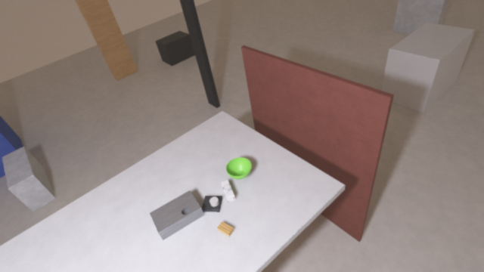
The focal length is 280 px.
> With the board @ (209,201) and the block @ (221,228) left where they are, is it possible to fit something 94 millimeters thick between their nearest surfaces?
no
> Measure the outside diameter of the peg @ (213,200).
around 31 millimeters
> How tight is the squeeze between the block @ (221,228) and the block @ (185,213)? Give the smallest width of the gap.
around 82 millimeters
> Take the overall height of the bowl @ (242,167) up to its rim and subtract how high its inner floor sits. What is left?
around 46 millimeters
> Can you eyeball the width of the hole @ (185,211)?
around 30 millimeters
